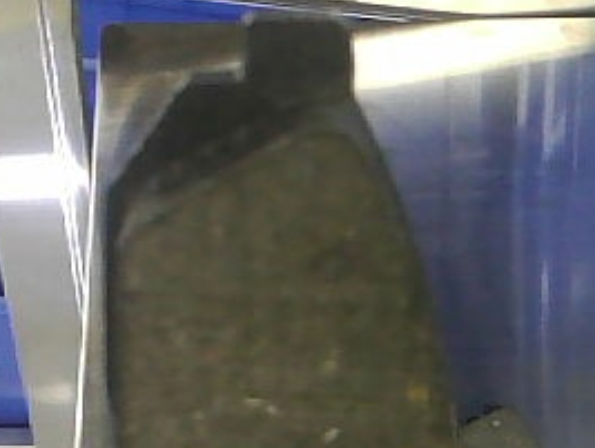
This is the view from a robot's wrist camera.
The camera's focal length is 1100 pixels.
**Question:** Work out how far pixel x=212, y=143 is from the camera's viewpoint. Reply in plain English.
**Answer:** I'd say 4.2 inches.

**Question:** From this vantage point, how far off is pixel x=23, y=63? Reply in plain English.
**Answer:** It's about 24.5 inches away.

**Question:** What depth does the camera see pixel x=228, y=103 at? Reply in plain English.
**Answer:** About 4.3 inches.

